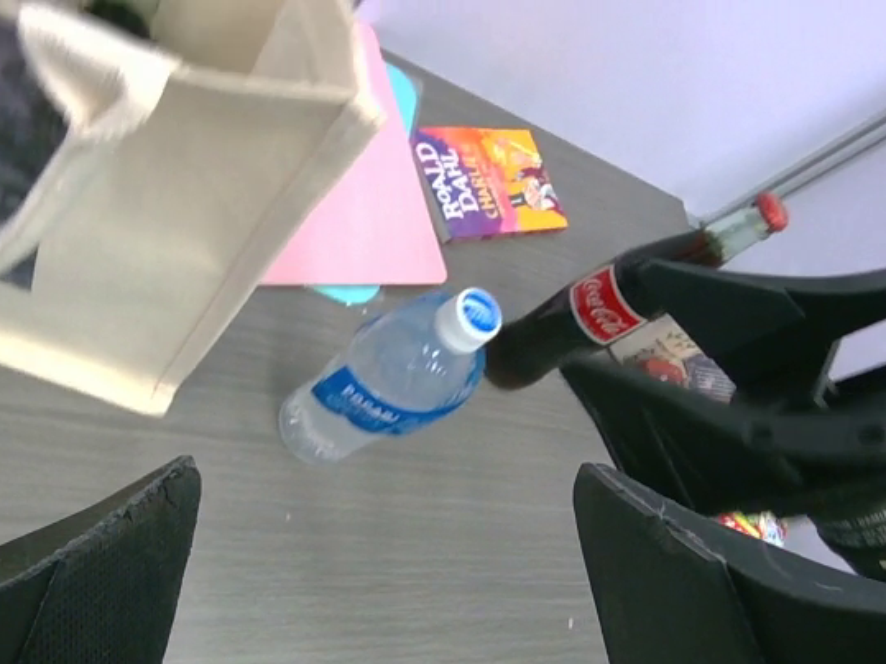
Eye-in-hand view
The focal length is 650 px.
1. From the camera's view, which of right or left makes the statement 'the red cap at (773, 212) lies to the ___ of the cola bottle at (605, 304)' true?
right
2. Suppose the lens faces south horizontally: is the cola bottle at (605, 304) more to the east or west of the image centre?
west
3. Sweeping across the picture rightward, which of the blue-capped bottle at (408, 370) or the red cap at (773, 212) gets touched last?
the red cap
